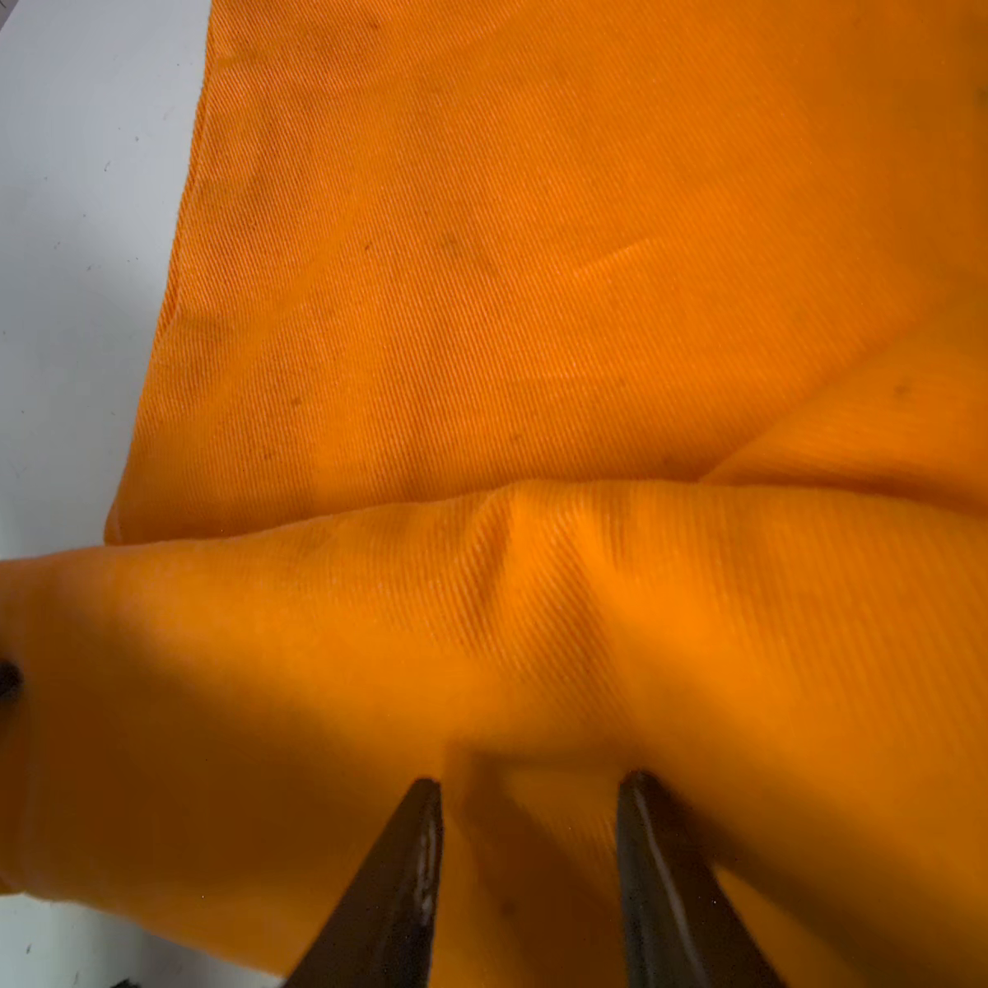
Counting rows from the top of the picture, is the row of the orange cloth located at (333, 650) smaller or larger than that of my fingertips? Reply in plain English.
The row number is smaller for the orange cloth located at (333, 650).
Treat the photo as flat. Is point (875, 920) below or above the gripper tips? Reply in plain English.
Point (875, 920) appears below the gripper tips in the photo.
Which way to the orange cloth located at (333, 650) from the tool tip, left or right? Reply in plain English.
Easy: left.
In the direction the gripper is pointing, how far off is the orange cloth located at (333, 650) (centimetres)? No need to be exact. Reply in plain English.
That'd be 2 centimetres.
